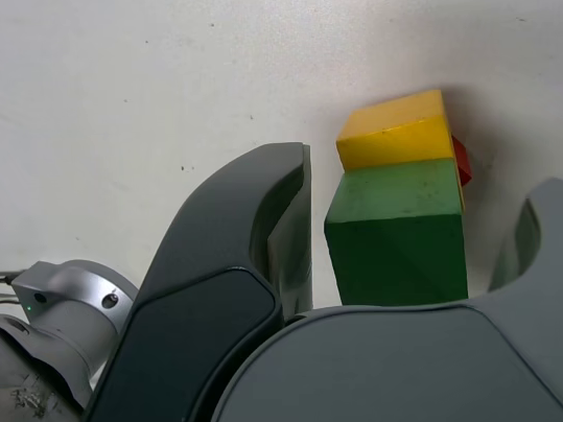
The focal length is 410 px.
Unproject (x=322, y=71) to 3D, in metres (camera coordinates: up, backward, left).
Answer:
(0.075, -0.215, -0.022)

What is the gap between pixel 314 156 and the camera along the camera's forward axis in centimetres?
24.1

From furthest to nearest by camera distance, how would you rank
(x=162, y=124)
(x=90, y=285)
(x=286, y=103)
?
(x=90, y=285), (x=162, y=124), (x=286, y=103)

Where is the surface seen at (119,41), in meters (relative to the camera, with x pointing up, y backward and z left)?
(0.101, -0.241, 0.096)

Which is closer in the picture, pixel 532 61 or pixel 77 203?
pixel 532 61

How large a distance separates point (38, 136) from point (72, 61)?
0.073 metres

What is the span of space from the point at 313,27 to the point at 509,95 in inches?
4.05

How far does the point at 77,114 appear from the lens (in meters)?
0.277

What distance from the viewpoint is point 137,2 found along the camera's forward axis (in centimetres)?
22.6

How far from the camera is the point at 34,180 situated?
322 millimetres

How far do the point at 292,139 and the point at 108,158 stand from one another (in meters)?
0.138

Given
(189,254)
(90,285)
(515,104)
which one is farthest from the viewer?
(90,285)

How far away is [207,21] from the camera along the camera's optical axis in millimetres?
219

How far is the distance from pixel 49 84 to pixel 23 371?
0.636 ft

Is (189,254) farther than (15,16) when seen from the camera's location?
No

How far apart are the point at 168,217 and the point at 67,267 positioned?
0.397ft

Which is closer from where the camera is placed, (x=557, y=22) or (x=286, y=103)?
(x=557, y=22)

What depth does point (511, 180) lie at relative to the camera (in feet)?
0.704

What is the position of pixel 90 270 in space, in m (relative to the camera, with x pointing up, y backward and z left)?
(-0.049, -0.345, 0.159)

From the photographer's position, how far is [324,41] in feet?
0.678

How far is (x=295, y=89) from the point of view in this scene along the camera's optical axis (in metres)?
0.224

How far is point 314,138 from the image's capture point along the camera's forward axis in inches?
9.29

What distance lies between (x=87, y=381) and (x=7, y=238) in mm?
154
